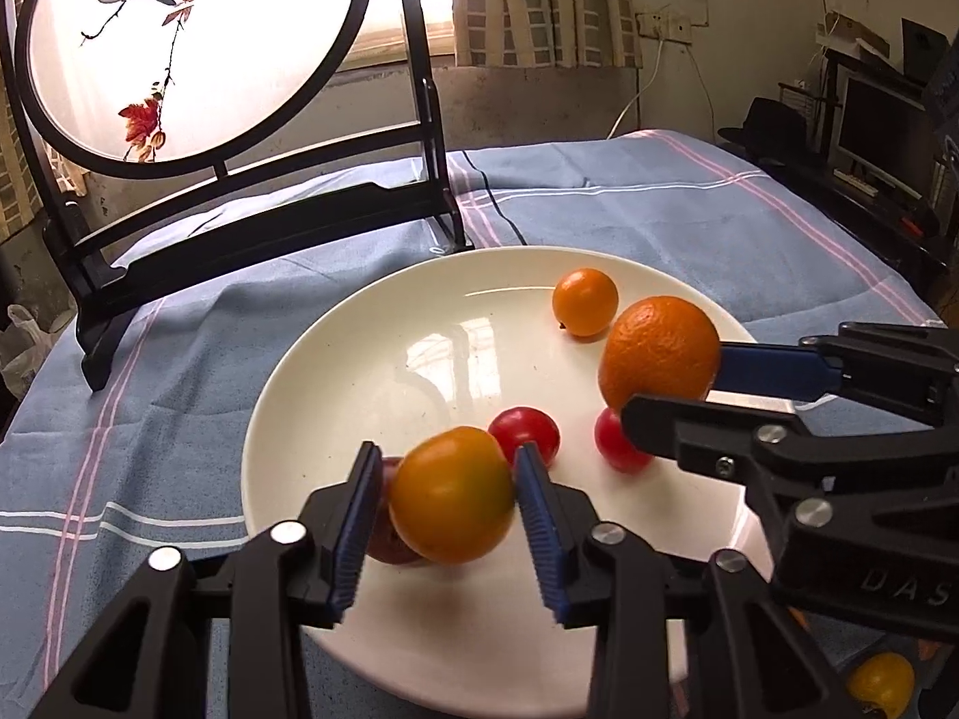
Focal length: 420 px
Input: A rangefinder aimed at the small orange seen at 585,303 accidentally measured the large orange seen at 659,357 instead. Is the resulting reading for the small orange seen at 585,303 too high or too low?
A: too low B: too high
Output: A: too low
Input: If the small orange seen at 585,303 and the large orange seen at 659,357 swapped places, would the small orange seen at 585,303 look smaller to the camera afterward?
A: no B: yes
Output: A: no
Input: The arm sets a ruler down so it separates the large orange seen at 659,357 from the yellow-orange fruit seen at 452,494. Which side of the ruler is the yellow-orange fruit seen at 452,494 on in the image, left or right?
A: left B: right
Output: A: left
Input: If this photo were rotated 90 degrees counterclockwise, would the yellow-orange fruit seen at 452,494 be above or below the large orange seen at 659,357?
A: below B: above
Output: A: below
